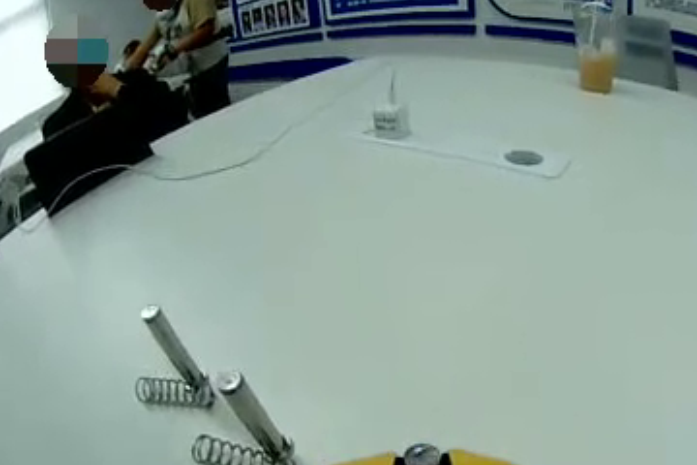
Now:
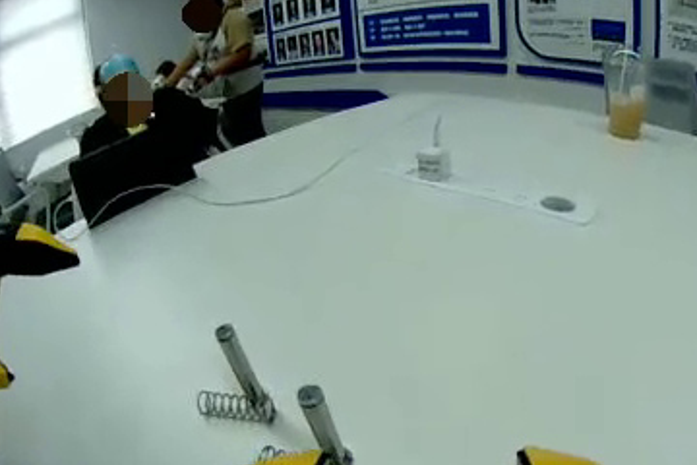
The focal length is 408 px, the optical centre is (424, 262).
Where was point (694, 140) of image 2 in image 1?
[669, 94]
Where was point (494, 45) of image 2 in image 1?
[462, 6]
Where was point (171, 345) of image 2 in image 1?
[118, 330]
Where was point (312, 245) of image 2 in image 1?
[262, 213]
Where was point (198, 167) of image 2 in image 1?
[155, 144]
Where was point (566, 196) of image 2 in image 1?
[533, 150]
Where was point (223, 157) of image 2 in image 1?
[181, 132]
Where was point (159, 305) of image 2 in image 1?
[109, 288]
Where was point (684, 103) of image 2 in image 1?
[658, 60]
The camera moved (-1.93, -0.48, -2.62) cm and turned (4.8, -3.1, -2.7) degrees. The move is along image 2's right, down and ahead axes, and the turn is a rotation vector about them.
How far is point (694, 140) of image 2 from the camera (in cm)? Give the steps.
In image 1: (669, 94)
Lens distortion: too large to triangulate
Depth ≈ 72.8 cm
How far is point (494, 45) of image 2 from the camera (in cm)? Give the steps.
In image 1: (462, 6)
Lens distortion: too large to triangulate
Depth ≈ 208.5 cm
